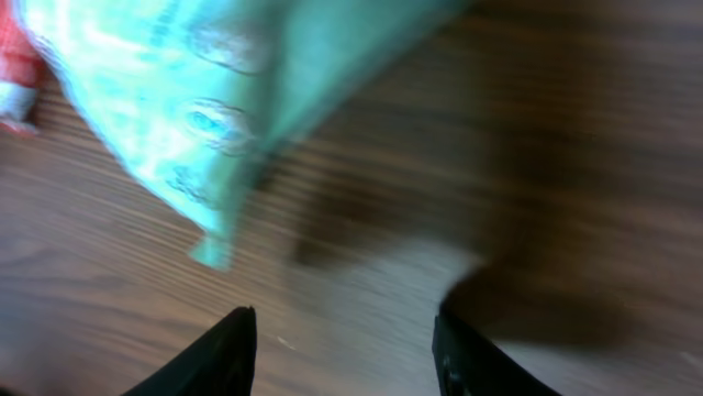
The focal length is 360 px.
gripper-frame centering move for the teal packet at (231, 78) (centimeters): left by 3 / up by 6
